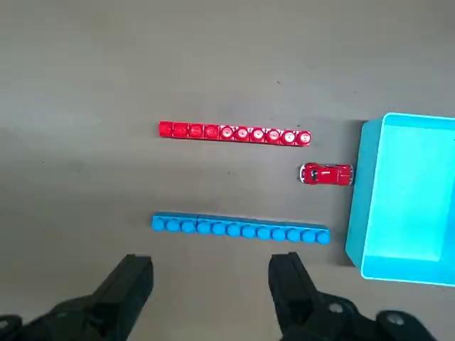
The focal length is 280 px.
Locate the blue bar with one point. <241, 228>
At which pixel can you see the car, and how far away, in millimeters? <325, 175>, 589mm
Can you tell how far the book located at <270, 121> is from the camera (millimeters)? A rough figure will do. I can't tell, because I don't see any book.
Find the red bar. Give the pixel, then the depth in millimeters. <235, 133>, 547mm
